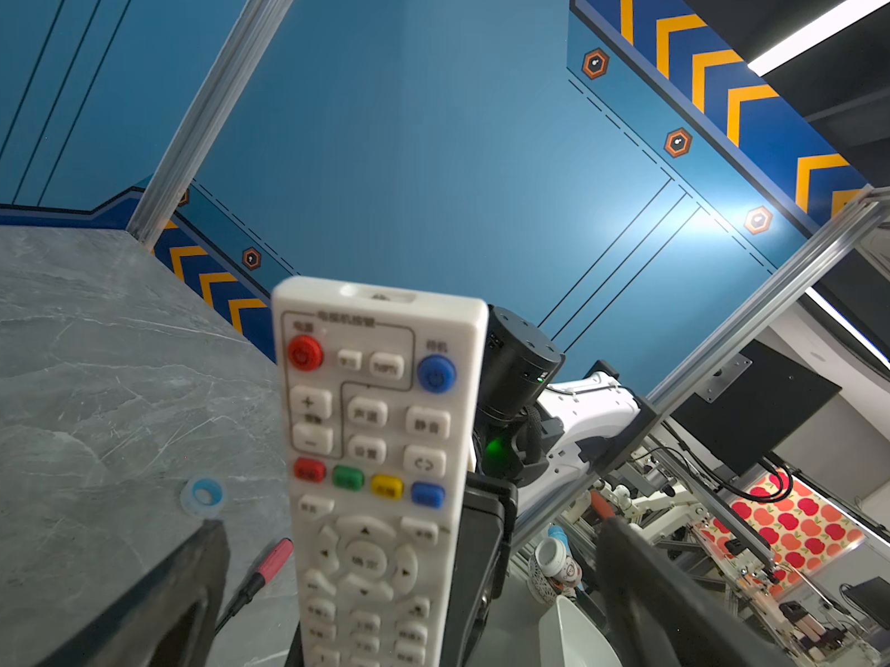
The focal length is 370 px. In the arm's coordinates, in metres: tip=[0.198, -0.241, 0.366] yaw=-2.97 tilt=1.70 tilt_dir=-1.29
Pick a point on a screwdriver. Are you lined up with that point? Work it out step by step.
Screwdriver: at (275, 562)
Going straight down, the gripper lands at: (411, 542)
Error right in the picture ≈ 0.065 m (measured parallel to the ground, though from here the point appears left of the landing spot)
Error up in the picture ≈ 0.274 m (measured parallel to the ground, though from here the point appears below the landing spot)
Picture right, in the arm's axes = (cos(yaw), sin(yaw)) = (cos(-2.97), sin(-2.97)) = (-0.985, -0.171)
Picture up, in the arm's axes = (-sin(yaw), cos(yaw)) = (0.171, -0.985)
Move = error right · picture right + error up · picture up = 0.065 · (-0.985, -0.171) + 0.274 · (0.171, -0.985) = (-0.017, -0.281) m
Goal = tip + move = (0.198, -0.241) + (-0.017, -0.281) = (0.181, -0.522) m
Distance to move = √((-0.017)² + (-0.281)²) = 0.282 m
Lined up (within 0.02 m)? 0.282 ≥ 0.02, so no
